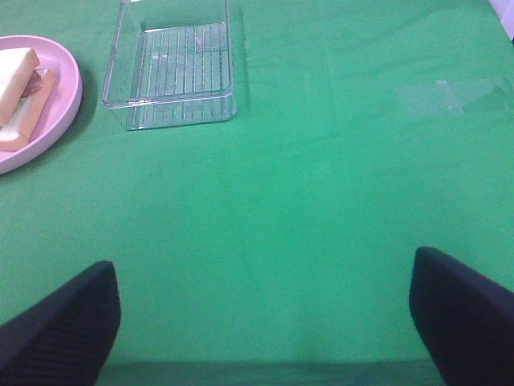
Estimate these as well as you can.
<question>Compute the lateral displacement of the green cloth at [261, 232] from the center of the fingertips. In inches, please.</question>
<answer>right: 0.3 in</answer>
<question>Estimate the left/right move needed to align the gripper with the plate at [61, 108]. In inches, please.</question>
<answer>left: 8.4 in</answer>
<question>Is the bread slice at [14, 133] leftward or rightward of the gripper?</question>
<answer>left</answer>
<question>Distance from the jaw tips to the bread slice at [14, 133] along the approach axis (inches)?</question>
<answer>12.2 in</answer>
